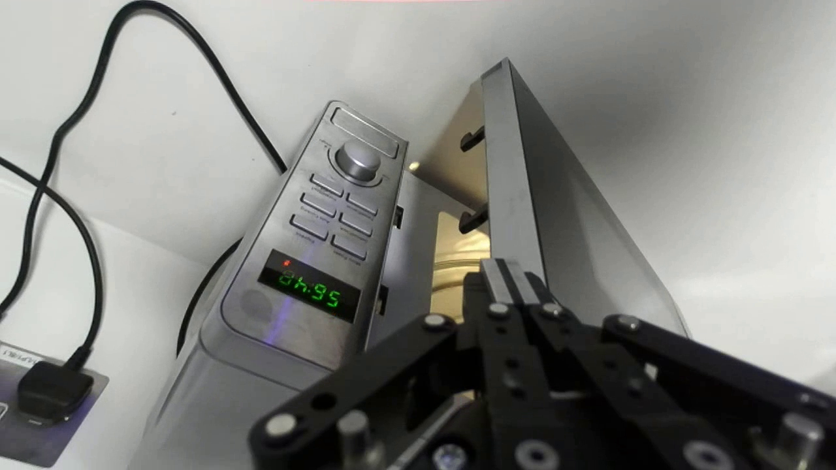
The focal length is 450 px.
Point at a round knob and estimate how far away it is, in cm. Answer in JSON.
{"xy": [358, 160], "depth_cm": 31.6}
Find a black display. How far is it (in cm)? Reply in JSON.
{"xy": [297, 279], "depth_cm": 24.0}
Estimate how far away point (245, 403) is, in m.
0.239
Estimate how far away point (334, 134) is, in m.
0.341
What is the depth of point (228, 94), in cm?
39.4
